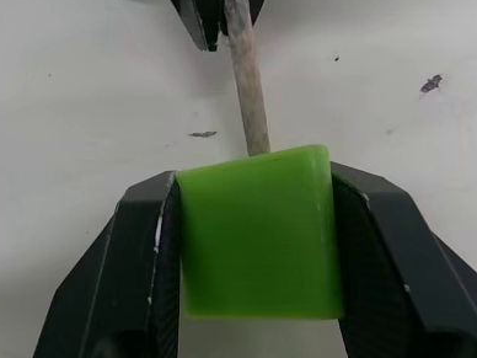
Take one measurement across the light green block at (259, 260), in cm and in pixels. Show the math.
Real size ≈ 2.8 cm
Endpoints: (251, 158), (265, 318)
Size in pixels = √((265 - 251)² + (318 - 158)²) = 161 px
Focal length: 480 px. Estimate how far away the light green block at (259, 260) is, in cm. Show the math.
Distance = focal length · real size / size in pixels = 480 · 2.8 / 161 = 8.3 cm
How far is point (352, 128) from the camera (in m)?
0.110
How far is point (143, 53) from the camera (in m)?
0.116
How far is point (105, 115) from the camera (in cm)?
11.2
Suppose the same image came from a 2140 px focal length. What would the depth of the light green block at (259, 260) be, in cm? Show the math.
Distance = focal length · real size / size in pixels = 2140 · 2.8 / 161 = 37.2 cm
